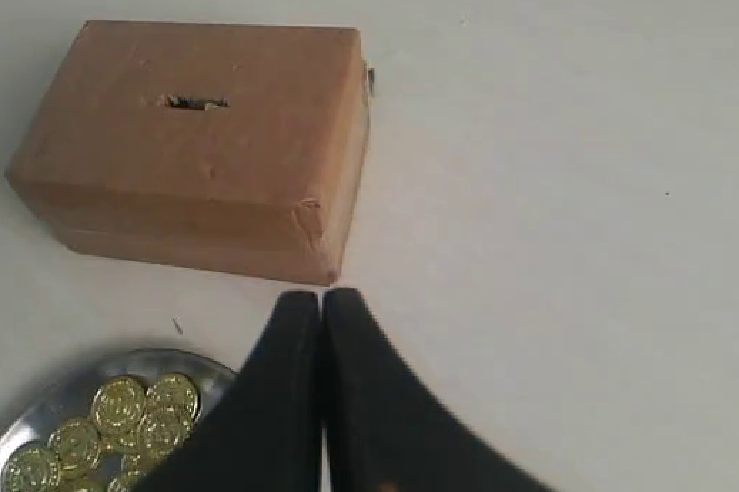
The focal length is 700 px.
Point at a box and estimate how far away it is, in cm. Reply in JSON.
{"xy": [201, 146], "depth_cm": 40.4}
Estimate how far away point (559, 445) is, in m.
0.381
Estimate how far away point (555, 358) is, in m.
0.407
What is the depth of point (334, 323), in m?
0.103
